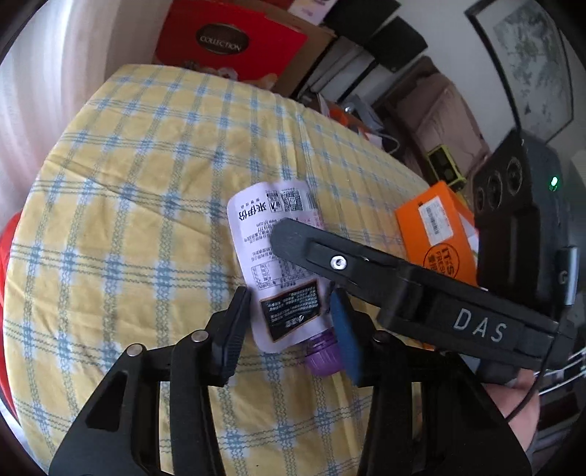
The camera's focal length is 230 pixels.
Please tell me the depth of the spot at x=223, y=92 as seen from the camera.
~19.6cm
Which of these two is further from the camera: the orange cardboard box @ x=436, y=227, the purple cap @ x=322, y=355?
the orange cardboard box
what depth is the spot at x=339, y=399 at
~11.9cm
Estimate the camera's range to the spot at x=243, y=377.
~10.1cm
Quick check: how far is the orange cardboard box @ x=436, y=227 from the purple cap @ x=322, y=355?
~18.7cm
What's the 3D distance the spot at x=339, y=399 to the spot at x=122, y=193?
~18.9cm
